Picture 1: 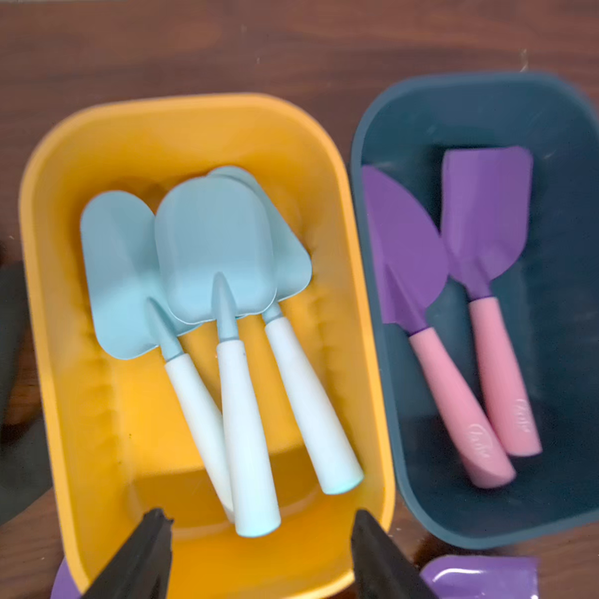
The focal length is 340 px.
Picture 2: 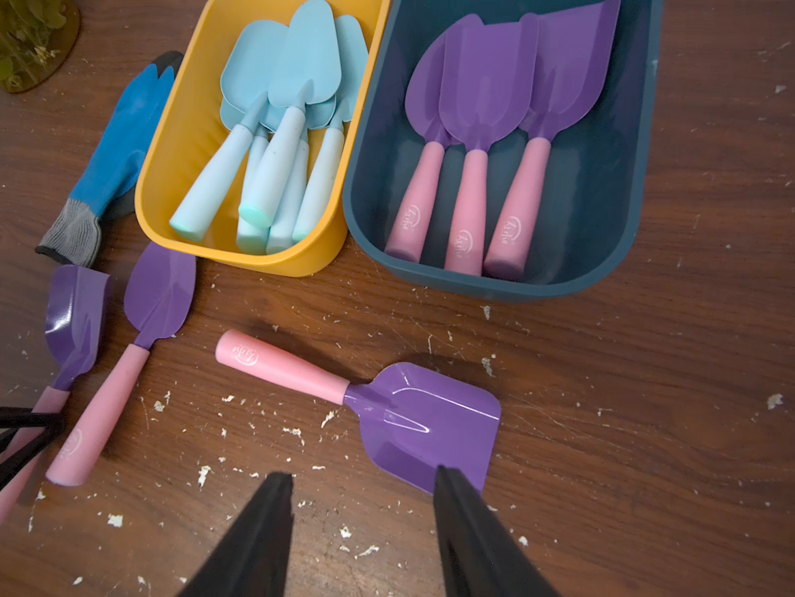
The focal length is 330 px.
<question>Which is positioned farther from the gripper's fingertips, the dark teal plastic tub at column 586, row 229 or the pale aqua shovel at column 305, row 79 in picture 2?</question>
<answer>pale aqua shovel</answer>
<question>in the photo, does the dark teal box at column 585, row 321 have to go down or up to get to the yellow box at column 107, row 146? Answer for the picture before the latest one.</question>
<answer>up</answer>
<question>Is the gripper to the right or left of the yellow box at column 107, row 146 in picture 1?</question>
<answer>right</answer>
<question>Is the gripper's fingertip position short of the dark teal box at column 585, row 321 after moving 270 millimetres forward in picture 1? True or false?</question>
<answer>false</answer>
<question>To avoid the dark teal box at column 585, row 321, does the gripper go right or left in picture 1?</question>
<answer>left</answer>
